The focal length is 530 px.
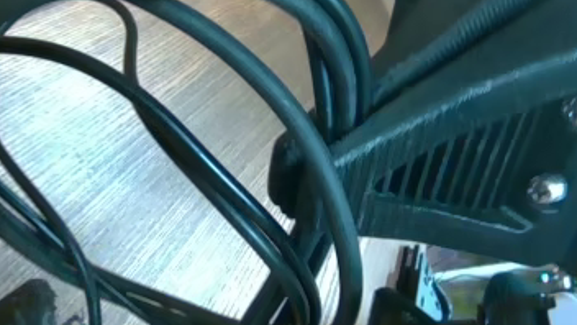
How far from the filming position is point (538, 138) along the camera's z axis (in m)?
0.118

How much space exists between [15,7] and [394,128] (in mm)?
66

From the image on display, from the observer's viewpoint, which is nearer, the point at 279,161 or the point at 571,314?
the point at 279,161

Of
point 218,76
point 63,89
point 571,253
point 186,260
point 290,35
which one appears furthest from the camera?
point 290,35

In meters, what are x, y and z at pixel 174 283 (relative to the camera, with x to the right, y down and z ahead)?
(-0.071, 0.074, 0.330)

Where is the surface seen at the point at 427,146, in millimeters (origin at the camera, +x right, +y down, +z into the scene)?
(25, -3, 104)

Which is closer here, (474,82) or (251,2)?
(474,82)

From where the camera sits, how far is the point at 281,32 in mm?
546

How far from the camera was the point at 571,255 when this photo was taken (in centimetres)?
13.6

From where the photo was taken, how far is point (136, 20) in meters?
0.354

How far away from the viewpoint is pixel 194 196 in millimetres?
365

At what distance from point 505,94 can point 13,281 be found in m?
0.225

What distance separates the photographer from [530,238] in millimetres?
129

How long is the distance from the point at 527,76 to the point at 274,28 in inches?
17.78

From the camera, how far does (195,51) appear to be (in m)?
0.407

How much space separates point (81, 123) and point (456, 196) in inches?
9.19

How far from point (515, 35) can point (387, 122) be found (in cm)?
3.3

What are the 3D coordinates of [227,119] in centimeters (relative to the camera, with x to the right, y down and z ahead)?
(-5.0, -3.5, 42.4)

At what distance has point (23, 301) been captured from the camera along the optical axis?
0.081m

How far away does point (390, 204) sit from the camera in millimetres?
109

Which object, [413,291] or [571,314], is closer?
[571,314]

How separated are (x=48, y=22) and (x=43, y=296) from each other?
241 mm

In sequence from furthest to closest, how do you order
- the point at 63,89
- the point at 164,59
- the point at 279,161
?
the point at 164,59
the point at 63,89
the point at 279,161
